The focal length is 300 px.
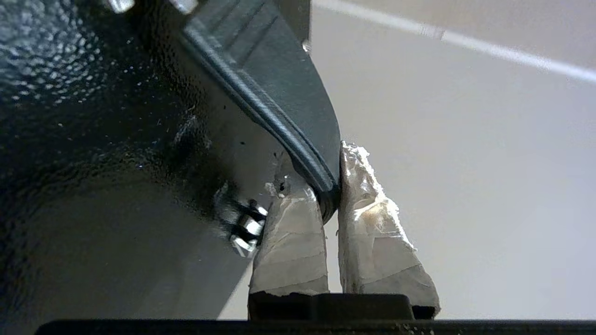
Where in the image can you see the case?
[93, 140]

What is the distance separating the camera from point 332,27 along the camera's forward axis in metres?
0.47
